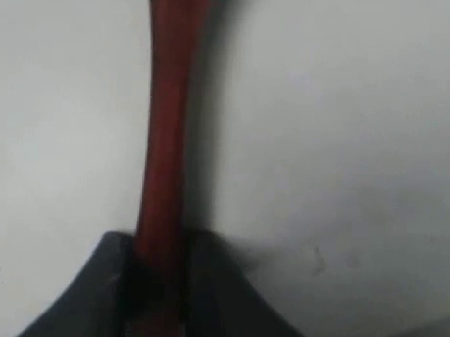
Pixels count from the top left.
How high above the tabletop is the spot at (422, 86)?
It's 0.0 inches up.
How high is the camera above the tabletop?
The camera is at 3.9 inches.
